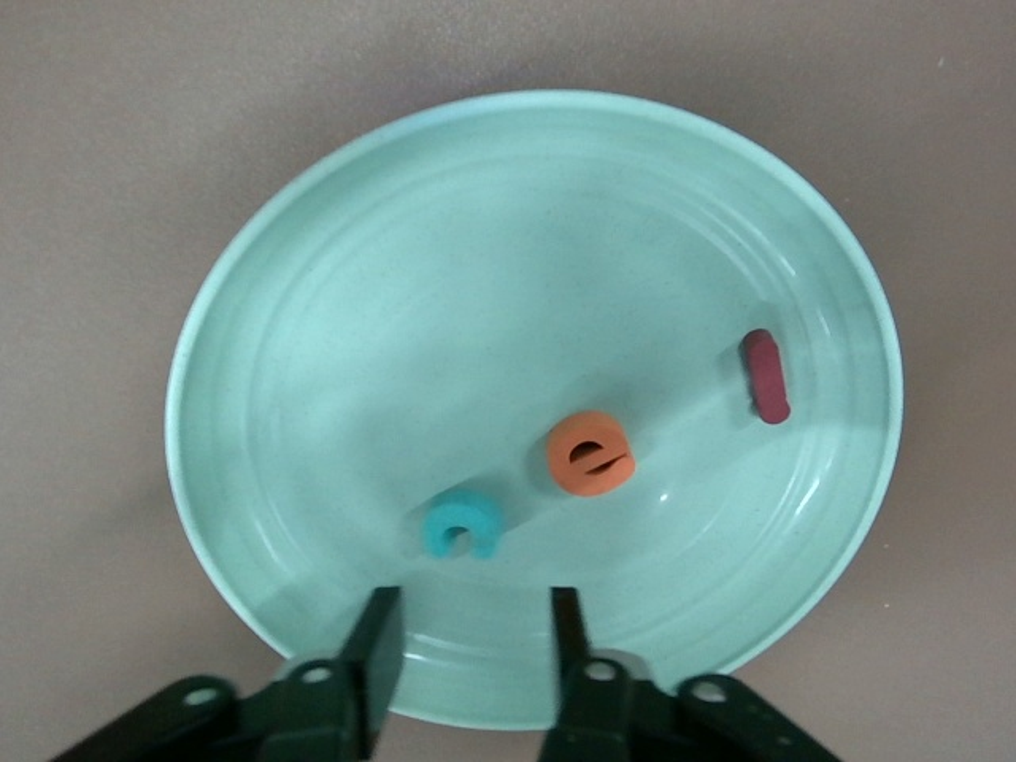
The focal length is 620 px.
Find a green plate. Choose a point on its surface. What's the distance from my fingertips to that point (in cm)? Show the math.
Where the fingertips would meet: at (474, 620), depth ≈ 16.4 cm
Green plate: at (318, 238), depth ≈ 14.5 cm
Ahead = object depth - fingertip depth = 14.5 - 16.4 = -1.9 cm
Right of the fingertips ≈ -3.6 cm
Down from the fingertips ≈ -9.7 cm
Distance = √(ahead² + right² + down²) = √((-1.9)² + (-3.6)² + (-9.7)²) = 10.5 cm
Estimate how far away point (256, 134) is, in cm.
15.0
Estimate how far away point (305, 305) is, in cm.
15.6
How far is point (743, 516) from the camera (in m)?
0.197
